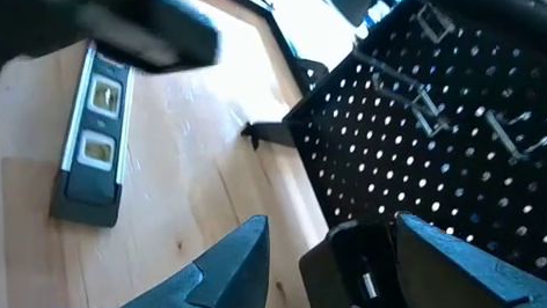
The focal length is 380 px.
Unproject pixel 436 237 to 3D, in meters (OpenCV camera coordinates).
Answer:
(0.038, 0.019, 0.084)

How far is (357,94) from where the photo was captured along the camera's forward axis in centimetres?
41.4

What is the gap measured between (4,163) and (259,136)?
25.6 cm

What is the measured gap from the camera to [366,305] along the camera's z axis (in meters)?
0.301

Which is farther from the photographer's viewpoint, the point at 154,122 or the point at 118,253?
the point at 154,122

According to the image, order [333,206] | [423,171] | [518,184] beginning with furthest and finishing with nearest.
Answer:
1. [333,206]
2. [423,171]
3. [518,184]

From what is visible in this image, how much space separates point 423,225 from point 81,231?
0.761 feet

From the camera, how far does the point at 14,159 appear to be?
253 millimetres

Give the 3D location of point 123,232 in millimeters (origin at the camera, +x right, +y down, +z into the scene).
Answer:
(-106, 56, 272)

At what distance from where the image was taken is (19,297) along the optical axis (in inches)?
8.28

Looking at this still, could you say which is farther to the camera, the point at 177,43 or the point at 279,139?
the point at 279,139

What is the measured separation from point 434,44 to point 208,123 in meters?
0.242

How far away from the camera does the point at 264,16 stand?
0.700m

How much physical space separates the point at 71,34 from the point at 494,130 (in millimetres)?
307

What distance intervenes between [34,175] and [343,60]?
1.036ft

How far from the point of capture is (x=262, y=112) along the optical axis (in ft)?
1.640

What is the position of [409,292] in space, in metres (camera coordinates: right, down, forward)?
(0.034, 0.034, 0.090)

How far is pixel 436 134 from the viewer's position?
33.8cm

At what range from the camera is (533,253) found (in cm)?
26.9

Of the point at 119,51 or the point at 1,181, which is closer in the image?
the point at 119,51

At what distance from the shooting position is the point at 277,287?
13.22 inches

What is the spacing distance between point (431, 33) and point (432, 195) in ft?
0.510

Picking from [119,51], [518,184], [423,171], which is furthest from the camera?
[423,171]
